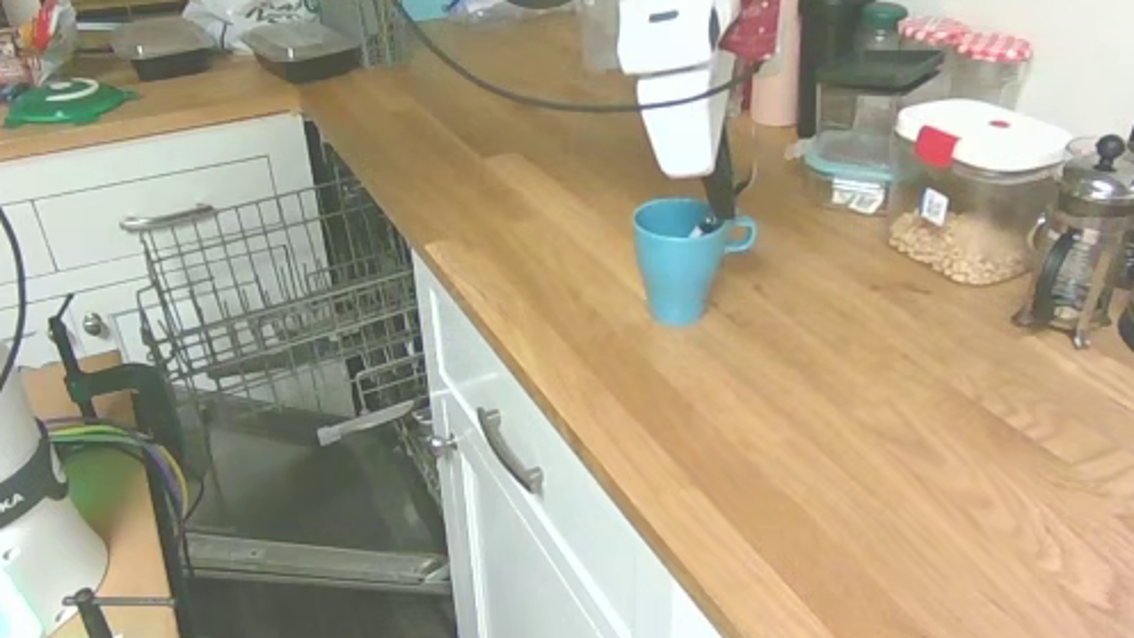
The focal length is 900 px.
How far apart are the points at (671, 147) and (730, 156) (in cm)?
13.1
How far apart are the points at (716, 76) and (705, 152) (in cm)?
8.9
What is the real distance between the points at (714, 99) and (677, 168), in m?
0.070
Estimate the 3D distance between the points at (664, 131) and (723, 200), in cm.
14.7
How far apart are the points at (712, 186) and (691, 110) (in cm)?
14.1
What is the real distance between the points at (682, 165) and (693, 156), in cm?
1.1
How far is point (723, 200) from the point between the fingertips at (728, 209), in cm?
2.1
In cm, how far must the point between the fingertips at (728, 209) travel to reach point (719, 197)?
2.4
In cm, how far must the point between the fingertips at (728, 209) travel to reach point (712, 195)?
2.8
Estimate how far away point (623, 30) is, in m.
0.625
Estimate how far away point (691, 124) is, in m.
0.616
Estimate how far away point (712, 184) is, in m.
0.742
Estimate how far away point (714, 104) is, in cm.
66.9
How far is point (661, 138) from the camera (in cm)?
62.8
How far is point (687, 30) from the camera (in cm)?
60.1
